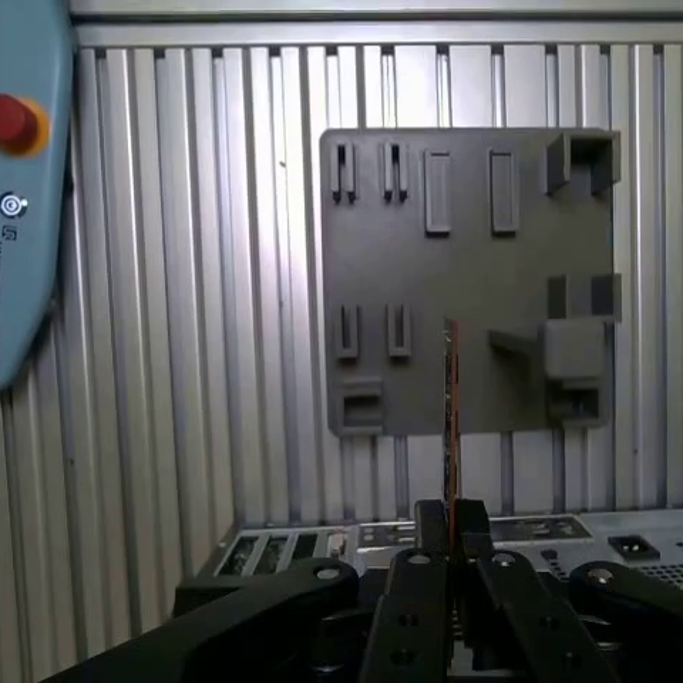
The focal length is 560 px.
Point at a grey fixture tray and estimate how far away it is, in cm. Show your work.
Position in the image: (478, 226)
Edges: (469, 130), (472, 432)
Size in pixels = sqrt((472 - 469)^2 + (432 - 130)^2) = 302 px
Actual size: about 21.4 cm
Depth = focal length * actual size / size in pixels = 560 * 21.4 / 302 = 39.7 cm
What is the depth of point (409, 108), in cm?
39.9
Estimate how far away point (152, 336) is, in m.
0.396
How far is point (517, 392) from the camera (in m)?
0.407
